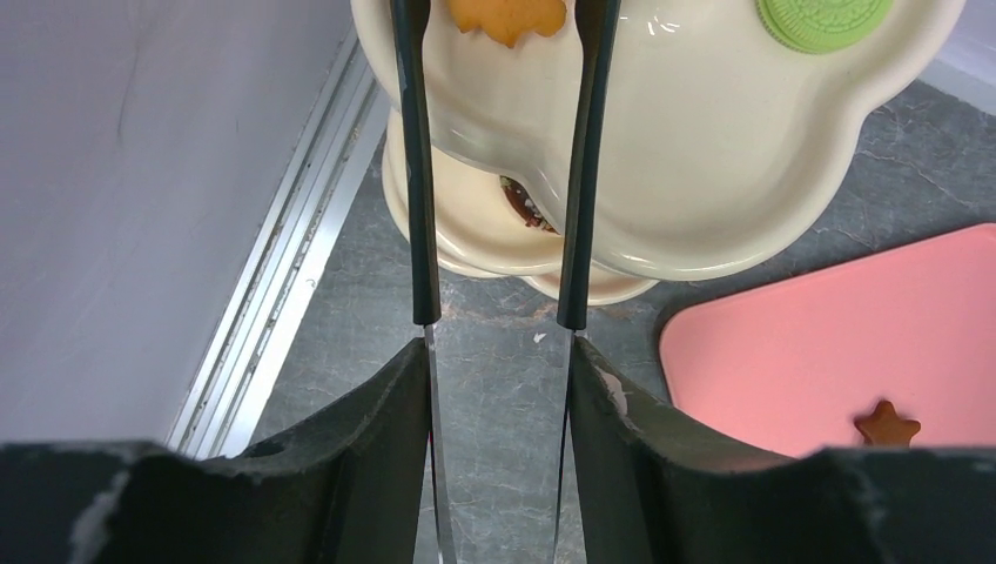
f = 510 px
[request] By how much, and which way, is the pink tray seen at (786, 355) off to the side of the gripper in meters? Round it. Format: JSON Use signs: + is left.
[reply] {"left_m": -0.23}
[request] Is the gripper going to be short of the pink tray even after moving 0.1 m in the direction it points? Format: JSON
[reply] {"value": true}
